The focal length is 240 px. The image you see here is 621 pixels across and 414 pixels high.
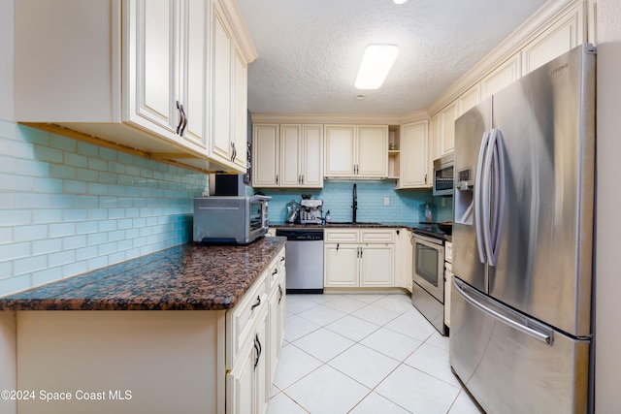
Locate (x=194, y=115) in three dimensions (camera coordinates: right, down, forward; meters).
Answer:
(-0.52, -0.41, 1.09)

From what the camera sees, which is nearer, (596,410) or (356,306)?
(596,410)

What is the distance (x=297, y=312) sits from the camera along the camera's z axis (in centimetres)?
251

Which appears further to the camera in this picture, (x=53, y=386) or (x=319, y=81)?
(x=319, y=81)

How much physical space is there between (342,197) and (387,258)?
1.07 m

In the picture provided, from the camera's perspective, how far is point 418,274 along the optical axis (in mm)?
2670

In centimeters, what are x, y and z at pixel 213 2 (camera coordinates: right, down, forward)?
(-50, -107, 126)

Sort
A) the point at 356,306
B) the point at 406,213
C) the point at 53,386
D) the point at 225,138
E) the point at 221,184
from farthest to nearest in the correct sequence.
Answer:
the point at 406,213
the point at 356,306
the point at 221,184
the point at 225,138
the point at 53,386

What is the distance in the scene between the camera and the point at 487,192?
3.87ft

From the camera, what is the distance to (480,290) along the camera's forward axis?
4.33 feet

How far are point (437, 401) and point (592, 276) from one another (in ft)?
3.47

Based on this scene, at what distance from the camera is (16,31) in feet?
2.31

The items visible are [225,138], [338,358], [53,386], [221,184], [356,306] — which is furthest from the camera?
[356,306]

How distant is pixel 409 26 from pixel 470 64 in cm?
85

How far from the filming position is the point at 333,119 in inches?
129

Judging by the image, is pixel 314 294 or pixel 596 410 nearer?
pixel 596 410

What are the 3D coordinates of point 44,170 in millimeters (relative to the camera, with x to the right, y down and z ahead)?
(-858, -119, 776)

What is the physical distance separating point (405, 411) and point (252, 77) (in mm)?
2772

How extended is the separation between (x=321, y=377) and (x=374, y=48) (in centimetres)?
236

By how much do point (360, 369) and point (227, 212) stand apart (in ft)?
4.56

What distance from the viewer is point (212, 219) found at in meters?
1.52

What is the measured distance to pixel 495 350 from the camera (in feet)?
3.99

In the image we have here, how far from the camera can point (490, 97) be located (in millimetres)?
1274
